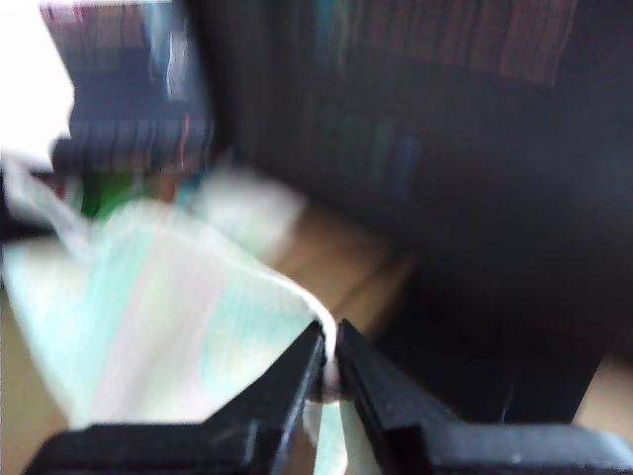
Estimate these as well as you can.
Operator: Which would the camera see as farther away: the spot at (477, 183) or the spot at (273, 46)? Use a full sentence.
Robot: As for the spot at (477, 183) and the spot at (273, 46), the farther away is the spot at (273, 46).
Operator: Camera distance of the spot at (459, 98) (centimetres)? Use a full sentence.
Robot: The range from the camera to the spot at (459, 98) is 26.6 centimeters.
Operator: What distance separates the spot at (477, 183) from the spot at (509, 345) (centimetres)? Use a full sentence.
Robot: The segment joining the spot at (477, 183) and the spot at (509, 345) has a length of 18.7 centimeters.
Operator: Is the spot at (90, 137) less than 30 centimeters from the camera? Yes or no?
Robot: no
